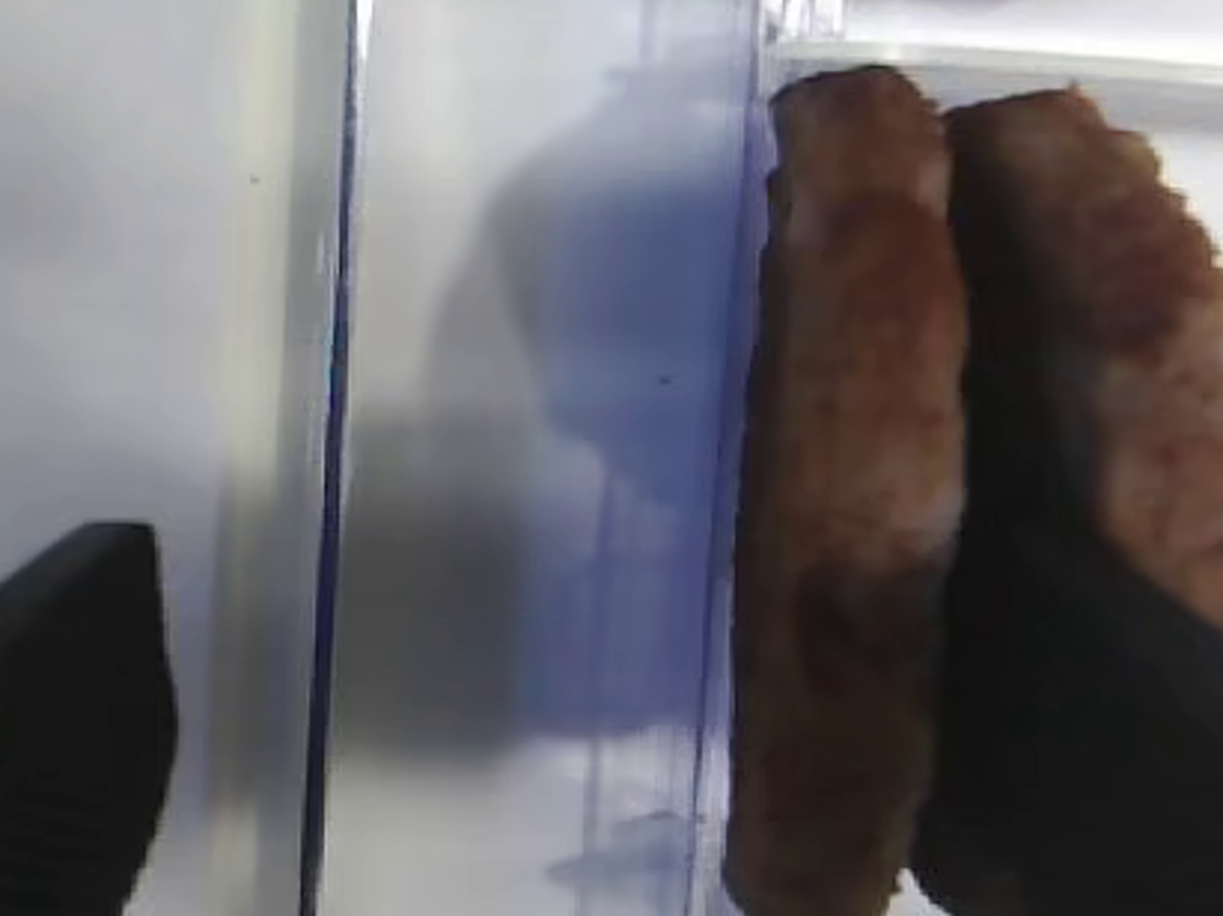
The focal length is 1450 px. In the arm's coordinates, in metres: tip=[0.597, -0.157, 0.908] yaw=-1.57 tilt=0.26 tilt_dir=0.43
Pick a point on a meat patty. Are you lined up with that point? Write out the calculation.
Meat patty: pixel (852, 447)
Going straight down, the gripper lands at: (654, 379)
Offset right in the picture ≈ 0.022 m
Offset up in the picture ≈ 0.013 m (measured parallel to the ground, though from here the point appears below the landing spot)
Picture right, in the arm's axes = (cos(yaw), sin(yaw)) = (cos(-1.57), sin(-1.57)) = (0.001, -1.000)
Picture up, in the arm's axes = (-sin(yaw), cos(yaw)) = (1.000, 0.001)
Move = offset right × picture right + offset up × picture up = 0.022 × (0.001, -1.000) + 0.013 × (1.000, 0.001) = (0.013, -0.022) m
New position = tip + move = (0.597, -0.157) + (0.013, -0.022) = (0.610, -0.179) m
Distance to move = √(0.013² + (-0.022)²) = 0.026 m
Lined up (within 0.02 m)? 0.026 ≥ 0.02, so no
